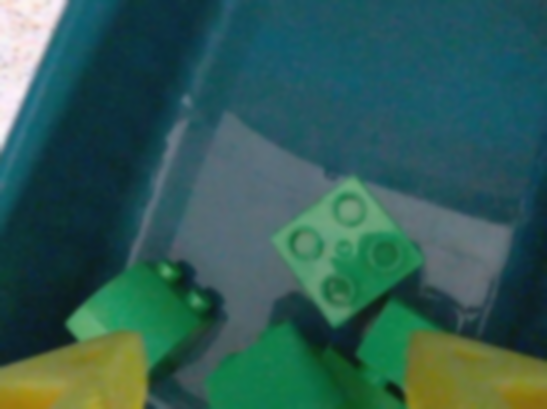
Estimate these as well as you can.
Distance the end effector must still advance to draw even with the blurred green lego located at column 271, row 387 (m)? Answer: 0.020m from the fingertips.
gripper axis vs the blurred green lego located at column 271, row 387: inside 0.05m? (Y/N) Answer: Y
